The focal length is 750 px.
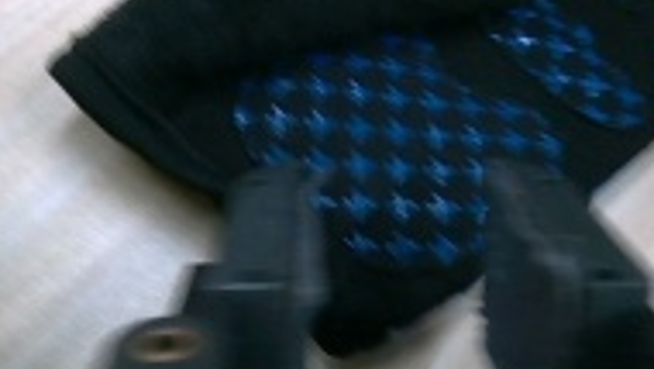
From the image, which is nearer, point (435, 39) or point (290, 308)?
point (290, 308)

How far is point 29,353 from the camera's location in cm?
11.0

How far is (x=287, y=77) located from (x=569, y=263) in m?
0.050

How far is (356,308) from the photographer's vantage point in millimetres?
94

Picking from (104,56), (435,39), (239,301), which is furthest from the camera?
(435,39)

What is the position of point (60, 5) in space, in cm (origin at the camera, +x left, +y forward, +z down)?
(4.9, 13.7, -3.3)

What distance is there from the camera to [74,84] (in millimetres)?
98

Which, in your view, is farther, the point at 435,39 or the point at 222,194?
the point at 435,39

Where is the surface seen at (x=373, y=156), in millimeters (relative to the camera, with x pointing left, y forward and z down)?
(-6, 102, -4)

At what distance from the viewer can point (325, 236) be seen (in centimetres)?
9.6

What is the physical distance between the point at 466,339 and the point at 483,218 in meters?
0.020

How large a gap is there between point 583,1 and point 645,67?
17 millimetres

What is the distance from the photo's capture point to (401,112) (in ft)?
0.354

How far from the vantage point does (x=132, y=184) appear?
0.406ft

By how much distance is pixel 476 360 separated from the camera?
115 millimetres

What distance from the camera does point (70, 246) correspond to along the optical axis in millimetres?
118

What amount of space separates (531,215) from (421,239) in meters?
0.020

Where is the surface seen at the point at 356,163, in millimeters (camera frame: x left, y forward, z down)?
(-4, 101, -3)

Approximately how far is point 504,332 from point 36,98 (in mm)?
88

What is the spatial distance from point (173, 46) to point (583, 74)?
0.222ft

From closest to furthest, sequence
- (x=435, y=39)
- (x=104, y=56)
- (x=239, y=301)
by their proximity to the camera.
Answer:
(x=239, y=301), (x=104, y=56), (x=435, y=39)

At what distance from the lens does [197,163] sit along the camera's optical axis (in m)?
0.099

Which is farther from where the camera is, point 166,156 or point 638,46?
point 638,46
